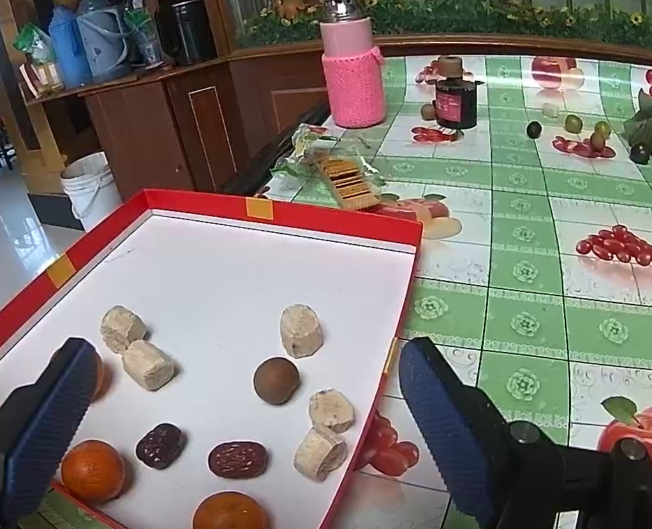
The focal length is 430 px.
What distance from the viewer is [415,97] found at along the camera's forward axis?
630mm

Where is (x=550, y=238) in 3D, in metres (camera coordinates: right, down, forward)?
(0.189, -0.017, 0.324)

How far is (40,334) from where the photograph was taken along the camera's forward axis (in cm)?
26.6

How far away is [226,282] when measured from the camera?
309 mm

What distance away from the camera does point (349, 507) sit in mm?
182

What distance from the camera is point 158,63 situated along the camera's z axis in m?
1.382

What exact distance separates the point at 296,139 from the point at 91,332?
283 millimetres

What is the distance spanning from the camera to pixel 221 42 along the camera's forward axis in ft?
4.376

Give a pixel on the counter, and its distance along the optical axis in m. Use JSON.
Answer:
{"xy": [601, 312], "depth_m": 0.255}

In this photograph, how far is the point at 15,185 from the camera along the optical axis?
8.784 ft

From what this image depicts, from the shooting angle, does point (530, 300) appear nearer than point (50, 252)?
Yes

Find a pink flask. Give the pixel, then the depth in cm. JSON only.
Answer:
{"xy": [353, 76], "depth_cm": 51.0}

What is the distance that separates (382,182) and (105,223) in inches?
10.58

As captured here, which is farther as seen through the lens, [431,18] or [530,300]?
[431,18]

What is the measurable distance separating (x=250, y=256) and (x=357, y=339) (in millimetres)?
118

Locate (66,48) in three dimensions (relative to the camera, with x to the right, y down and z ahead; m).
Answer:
(-0.991, -0.851, 1.303)

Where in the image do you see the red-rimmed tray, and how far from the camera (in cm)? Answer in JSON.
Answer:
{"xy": [283, 210], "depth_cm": 34.5}

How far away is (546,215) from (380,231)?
0.533 feet

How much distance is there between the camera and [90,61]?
1.295 metres

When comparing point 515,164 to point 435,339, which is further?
point 515,164
